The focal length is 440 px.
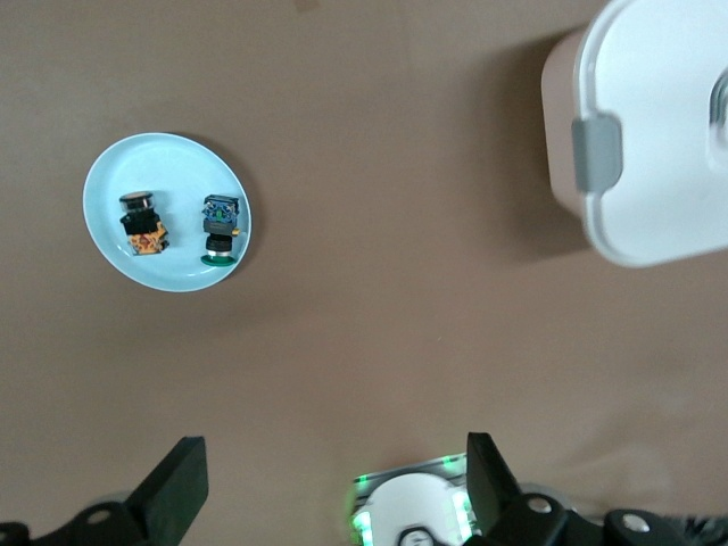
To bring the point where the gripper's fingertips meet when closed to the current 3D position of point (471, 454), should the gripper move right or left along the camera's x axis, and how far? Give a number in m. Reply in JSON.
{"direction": "right", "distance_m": 0.044}

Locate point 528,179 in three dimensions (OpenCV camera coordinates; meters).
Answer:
(0.193, -0.119, 0.527)

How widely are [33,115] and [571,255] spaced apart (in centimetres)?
64.5

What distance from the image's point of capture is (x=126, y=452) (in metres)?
0.642

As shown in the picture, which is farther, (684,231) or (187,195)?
(187,195)

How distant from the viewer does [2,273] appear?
53.0cm

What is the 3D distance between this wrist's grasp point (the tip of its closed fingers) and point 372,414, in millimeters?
500

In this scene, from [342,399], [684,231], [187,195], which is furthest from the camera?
[342,399]

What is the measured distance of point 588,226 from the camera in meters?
0.398

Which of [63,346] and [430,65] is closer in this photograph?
[430,65]

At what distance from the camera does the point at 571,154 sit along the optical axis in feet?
1.265

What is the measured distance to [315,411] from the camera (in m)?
0.636

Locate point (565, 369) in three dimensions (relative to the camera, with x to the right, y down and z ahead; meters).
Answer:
(0.288, 0.132, 0.637)

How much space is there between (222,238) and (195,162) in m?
0.090

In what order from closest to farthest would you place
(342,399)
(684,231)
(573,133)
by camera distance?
(573,133), (684,231), (342,399)

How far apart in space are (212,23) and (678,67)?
0.426 m

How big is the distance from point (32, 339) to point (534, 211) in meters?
0.659

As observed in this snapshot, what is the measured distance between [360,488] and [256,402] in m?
0.228

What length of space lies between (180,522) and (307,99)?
440 mm

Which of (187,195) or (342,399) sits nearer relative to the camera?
(187,195)

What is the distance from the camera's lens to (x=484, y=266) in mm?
567

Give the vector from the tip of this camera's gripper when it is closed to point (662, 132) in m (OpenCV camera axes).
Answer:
(0.255, -0.183, 0.198)

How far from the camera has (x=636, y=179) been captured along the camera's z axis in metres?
0.376

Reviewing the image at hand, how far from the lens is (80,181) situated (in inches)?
19.52

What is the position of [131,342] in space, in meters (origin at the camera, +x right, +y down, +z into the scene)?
(-0.311, 0.085, 0.576)

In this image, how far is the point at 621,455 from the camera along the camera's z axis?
0.710 meters

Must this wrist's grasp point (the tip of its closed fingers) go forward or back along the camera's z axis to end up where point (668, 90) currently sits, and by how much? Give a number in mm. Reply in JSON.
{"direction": "forward", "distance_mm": 186}
